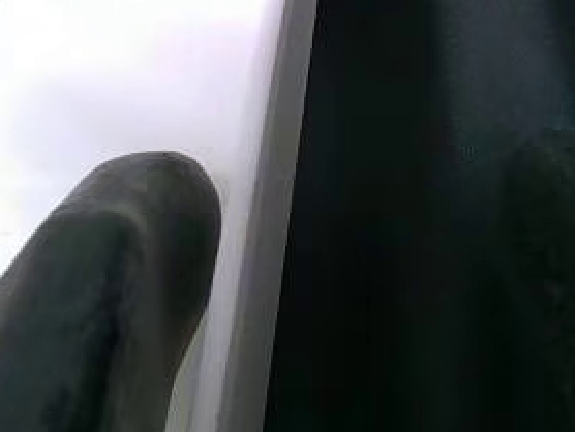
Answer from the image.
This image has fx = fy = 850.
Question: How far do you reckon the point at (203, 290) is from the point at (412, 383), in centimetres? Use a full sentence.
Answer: A straight line from the point at (203, 290) to the point at (412, 383) would be 3.9 cm long.

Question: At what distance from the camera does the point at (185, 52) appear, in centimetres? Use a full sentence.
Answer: The point at (185, 52) appears at a camera distance of 14.4 cm.

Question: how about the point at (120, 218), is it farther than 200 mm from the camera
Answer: No

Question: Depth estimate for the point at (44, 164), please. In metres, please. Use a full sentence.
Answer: Measured from the camera, the point at (44, 164) is 0.140 m away.

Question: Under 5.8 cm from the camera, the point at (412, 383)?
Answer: No

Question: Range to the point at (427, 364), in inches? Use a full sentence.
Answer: From where the picture was taken, the point at (427, 364) is about 4.5 in away.

